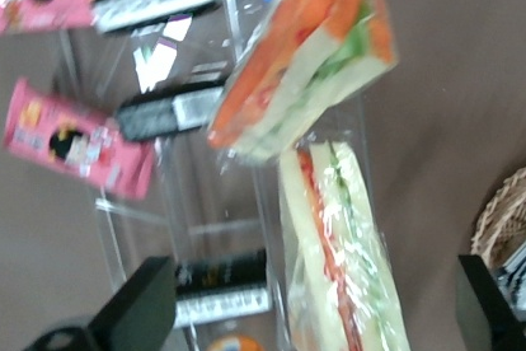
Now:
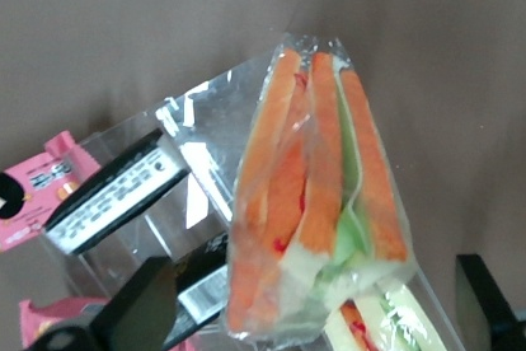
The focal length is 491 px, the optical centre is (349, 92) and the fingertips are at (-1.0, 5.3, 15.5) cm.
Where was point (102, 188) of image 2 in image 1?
out of view
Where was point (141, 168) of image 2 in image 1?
out of view
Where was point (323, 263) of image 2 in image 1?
[331, 52]
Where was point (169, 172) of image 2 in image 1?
out of view
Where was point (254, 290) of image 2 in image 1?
[259, 80]
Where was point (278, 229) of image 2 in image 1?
[306, 21]
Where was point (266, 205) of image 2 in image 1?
[304, 0]
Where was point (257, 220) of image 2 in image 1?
[294, 10]
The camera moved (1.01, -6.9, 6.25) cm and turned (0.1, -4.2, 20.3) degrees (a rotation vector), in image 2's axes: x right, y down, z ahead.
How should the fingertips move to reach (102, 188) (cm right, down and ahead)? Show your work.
Same point in image 1: out of view, so can't triangulate
Depth by eye ≈ 24.8 cm
Right of the camera = (x − centre x) × depth ÷ focal length = (102 − 349) × 24.8 ÷ 491 = -12.5 cm
Down from the camera = (y − centre y) × depth ÷ focal length = (188 − 92) × 24.8 ÷ 491 = 4.8 cm
From the fingertips = (right, down, depth) − fingertips = (-12.5, 4.8, 24.8) − (-1.0, 5.3, 15.5) = (-11.5, -0.5, 9.3) cm
If I closed now, would that point be between the fingertips? no
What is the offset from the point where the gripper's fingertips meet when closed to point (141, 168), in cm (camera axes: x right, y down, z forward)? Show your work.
Same point in image 1: out of view, so can't triangulate
Depth by eye ≈ 24.9 cm
Right of the camera = (x − centre x) × depth ÷ focal length = (141 − 349) × 24.9 ÷ 491 = -10.5 cm
Down from the camera = (y − centre y) × depth ÷ focal length = (168 − 92) × 24.9 ÷ 491 = 3.9 cm
From the fingertips = (right, down, depth) − fingertips = (-10.5, 3.9, 24.9) − (-1.0, 5.3, 15.5) = (-9.5, -1.4, 9.4) cm
If I closed now, would that point be between the fingertips? no
